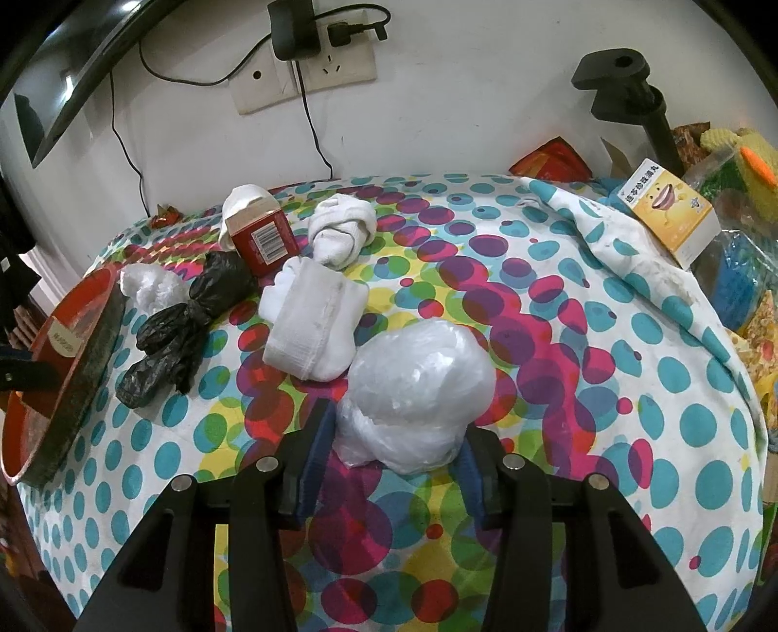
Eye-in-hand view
the white sock at pixel column 314, row 308 grip opening (inches) = 2
the white sock at pixel column 314, row 308 or the knotted black plastic bag at pixel column 174, row 336 farther away = knotted black plastic bag
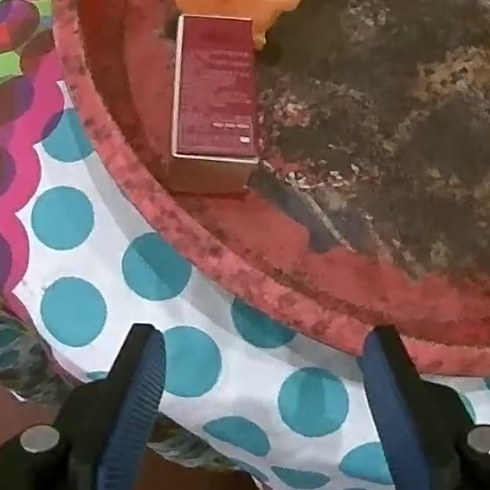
the red box at pixel column 215, row 141 grip opening (inches) = 1
the red box at pixel column 215, row 141 or the round red tray at pixel column 412, row 196 farther away = round red tray
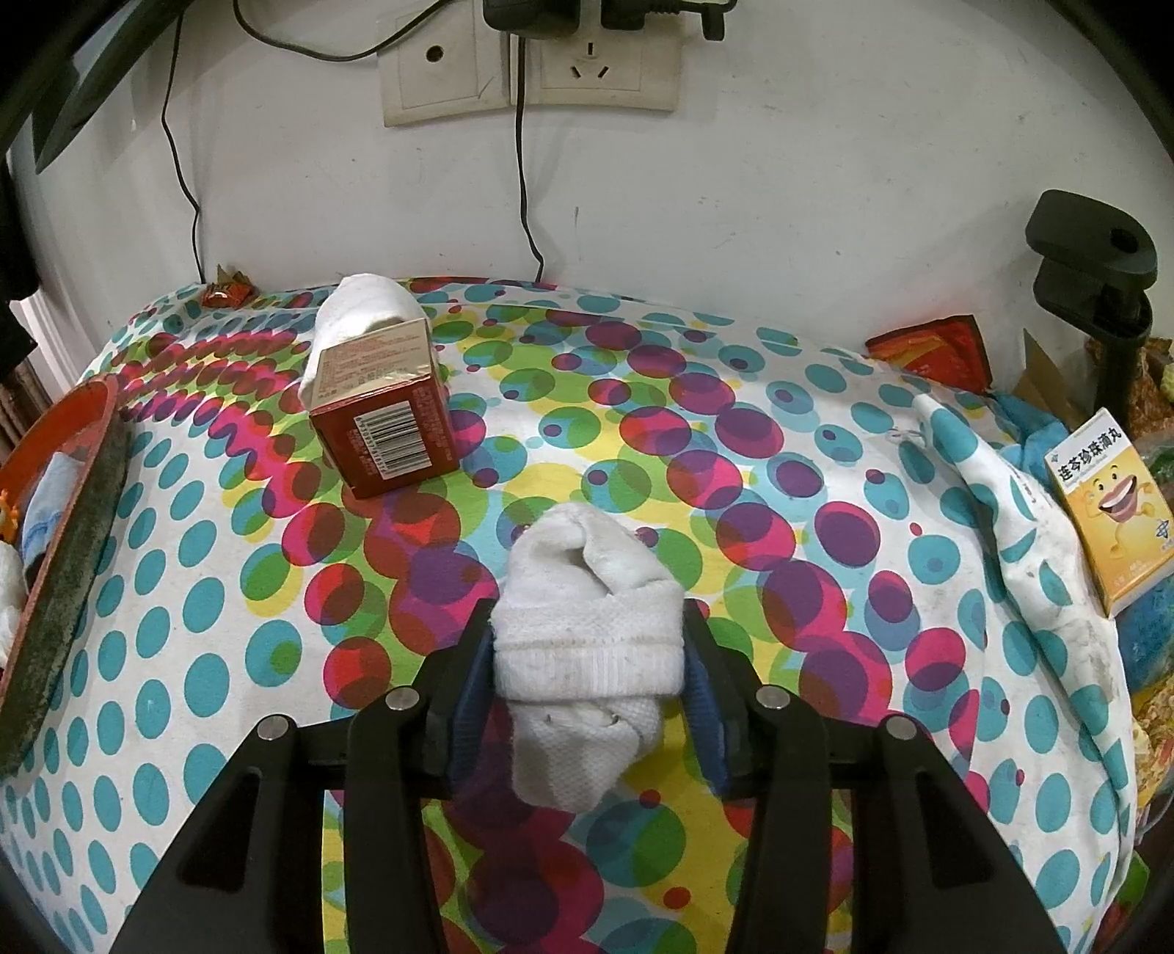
the red carton at pixel column 381, row 402 or the white sock at pixel column 588, row 647 farther away = red carton
